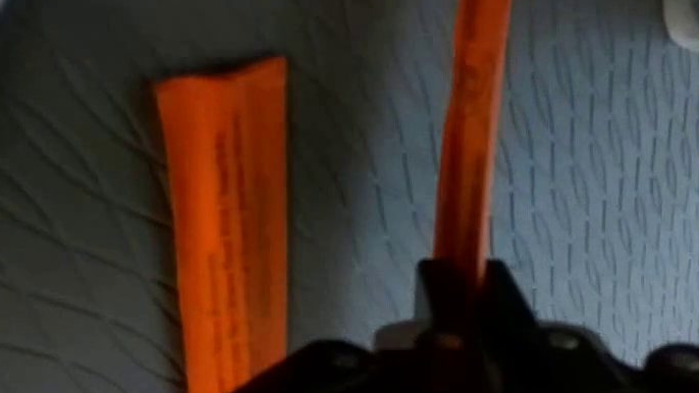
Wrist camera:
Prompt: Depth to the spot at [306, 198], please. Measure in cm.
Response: 17.2 centimetres

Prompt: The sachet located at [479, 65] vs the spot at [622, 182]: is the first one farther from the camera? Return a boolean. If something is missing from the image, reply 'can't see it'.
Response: false

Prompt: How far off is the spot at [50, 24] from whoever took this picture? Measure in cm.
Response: 12.0 centimetres

